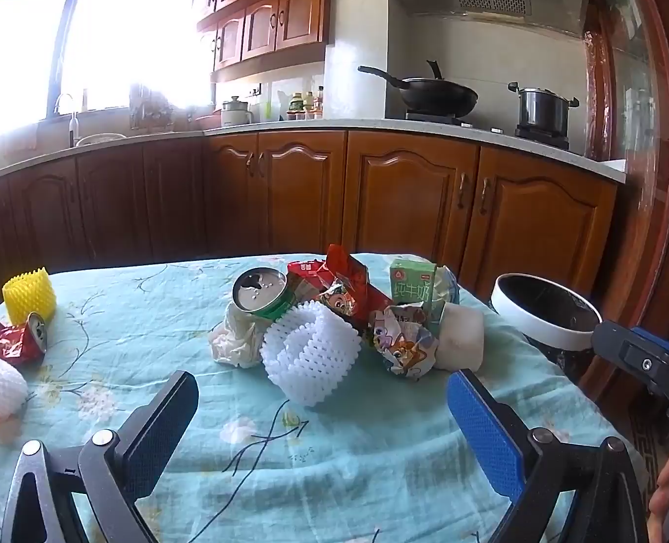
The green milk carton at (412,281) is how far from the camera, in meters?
0.351
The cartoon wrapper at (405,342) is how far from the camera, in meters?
0.291
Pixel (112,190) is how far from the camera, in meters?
1.115
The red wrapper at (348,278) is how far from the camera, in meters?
0.317
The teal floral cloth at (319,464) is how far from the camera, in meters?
0.208
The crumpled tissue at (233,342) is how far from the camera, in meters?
0.299
